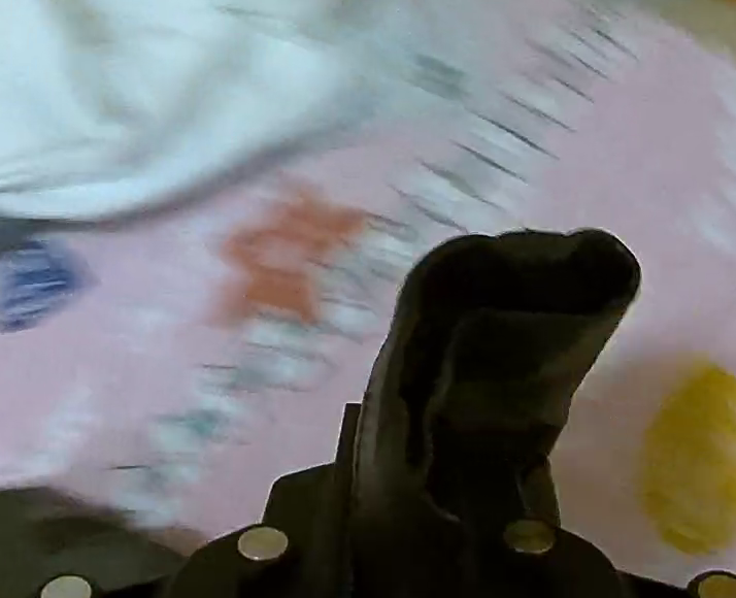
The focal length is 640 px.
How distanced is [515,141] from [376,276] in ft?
0.459

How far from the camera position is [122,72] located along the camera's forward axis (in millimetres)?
455

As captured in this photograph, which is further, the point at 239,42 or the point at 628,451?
the point at 239,42

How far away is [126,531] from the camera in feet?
1.435

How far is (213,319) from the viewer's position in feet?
1.598

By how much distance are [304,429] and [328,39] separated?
0.297 meters

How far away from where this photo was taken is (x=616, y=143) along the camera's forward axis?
0.396 meters

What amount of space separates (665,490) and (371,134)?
1.126 feet

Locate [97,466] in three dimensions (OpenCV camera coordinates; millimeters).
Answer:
(-223, 140, 475)

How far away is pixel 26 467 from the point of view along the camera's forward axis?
501 mm

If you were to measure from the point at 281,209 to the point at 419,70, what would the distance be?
162 mm

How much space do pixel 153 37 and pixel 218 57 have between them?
65 mm

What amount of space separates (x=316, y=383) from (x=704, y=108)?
0.324 meters

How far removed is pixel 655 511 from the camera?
0.976ft

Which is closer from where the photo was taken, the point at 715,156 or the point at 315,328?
the point at 715,156

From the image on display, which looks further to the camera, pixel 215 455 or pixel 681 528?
pixel 215 455

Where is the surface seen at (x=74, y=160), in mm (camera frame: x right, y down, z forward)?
(-228, -105, 444)

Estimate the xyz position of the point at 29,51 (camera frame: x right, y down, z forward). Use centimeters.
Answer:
(-28.4, -20.1, 44.1)

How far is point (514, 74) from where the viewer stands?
0.455m

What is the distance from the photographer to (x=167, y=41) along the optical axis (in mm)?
466

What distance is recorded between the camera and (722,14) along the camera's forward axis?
3.007 feet
